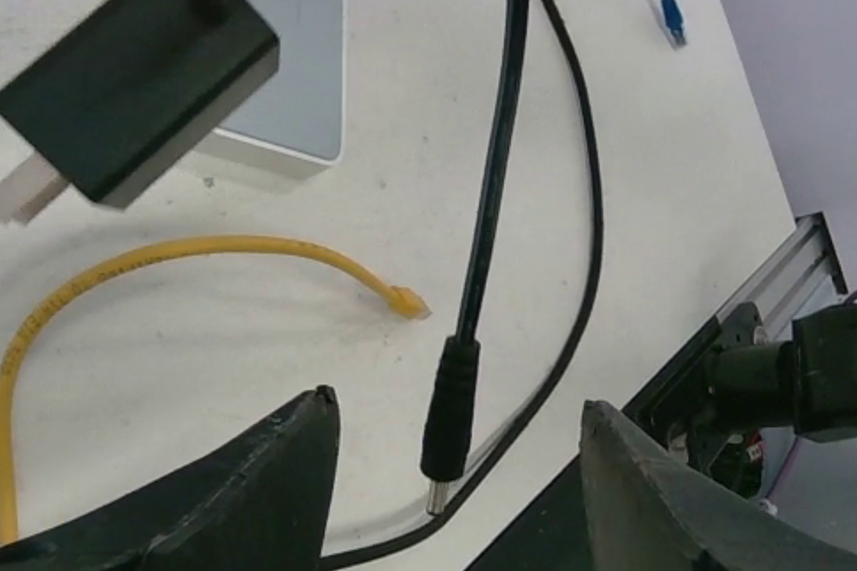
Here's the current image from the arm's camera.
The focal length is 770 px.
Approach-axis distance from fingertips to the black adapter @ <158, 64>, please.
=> 44 mm.
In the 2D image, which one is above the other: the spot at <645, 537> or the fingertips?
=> The fingertips.
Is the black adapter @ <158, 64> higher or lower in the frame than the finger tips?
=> Higher.
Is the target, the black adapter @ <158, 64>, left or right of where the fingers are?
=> Left.
